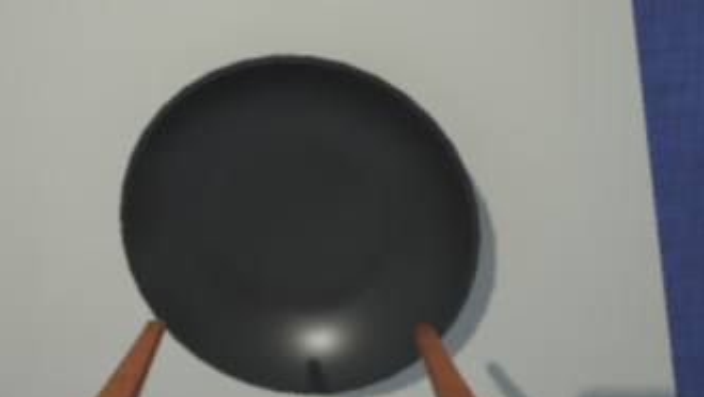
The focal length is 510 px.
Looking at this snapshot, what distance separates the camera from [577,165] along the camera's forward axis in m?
0.24

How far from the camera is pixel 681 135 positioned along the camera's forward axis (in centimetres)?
23.4

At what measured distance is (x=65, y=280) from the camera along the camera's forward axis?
272 mm

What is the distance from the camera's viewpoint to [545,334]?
0.872 ft

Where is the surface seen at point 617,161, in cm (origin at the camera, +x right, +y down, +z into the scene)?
(11.4, -1.8, 23.6)

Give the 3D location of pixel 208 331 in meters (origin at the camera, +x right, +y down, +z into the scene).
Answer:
(-0.073, 0.065, 0.250)

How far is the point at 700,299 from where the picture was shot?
259 millimetres

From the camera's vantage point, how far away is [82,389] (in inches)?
11.63

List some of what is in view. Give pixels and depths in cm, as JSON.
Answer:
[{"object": "bowl", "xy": [299, 225], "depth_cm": 24.9}]

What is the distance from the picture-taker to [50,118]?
24.1cm

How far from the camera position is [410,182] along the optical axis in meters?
0.23
